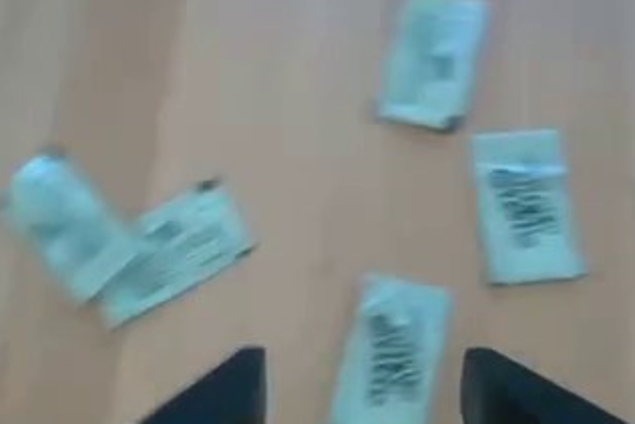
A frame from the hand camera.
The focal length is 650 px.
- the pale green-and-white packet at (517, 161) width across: 0.036 m
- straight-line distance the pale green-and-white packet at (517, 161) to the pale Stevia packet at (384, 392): 0.106 m
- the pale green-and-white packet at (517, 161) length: 0.061 m
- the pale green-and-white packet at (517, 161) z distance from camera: 0.259 m
